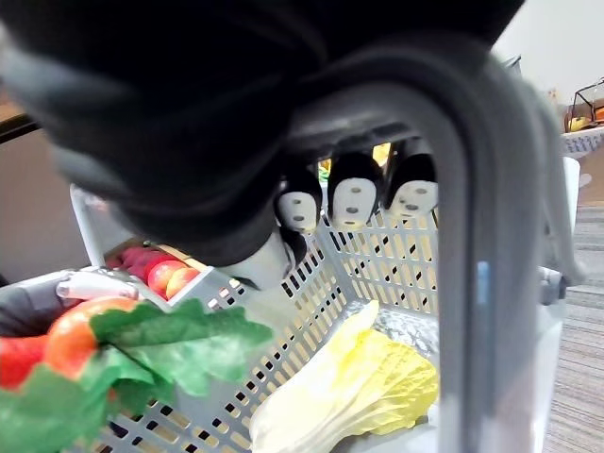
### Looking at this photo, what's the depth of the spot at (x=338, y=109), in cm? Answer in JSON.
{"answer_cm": 6.0}

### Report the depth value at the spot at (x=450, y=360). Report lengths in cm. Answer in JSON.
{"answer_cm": 6.6}

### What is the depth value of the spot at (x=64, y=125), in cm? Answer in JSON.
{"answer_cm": 5.1}

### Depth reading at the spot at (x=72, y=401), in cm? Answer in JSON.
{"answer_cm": 14.1}

